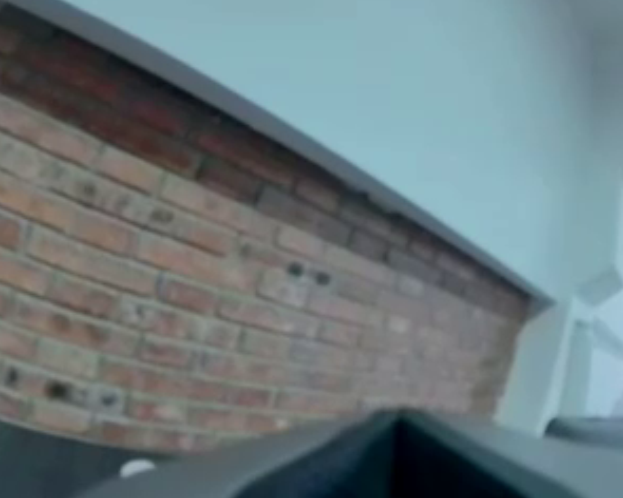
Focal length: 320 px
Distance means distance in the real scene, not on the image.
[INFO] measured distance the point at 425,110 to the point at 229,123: 424 millimetres
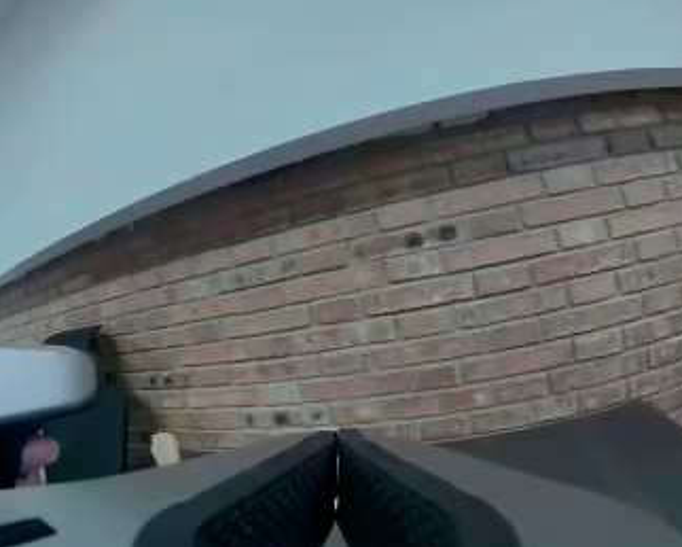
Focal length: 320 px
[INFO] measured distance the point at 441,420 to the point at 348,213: 478 millimetres
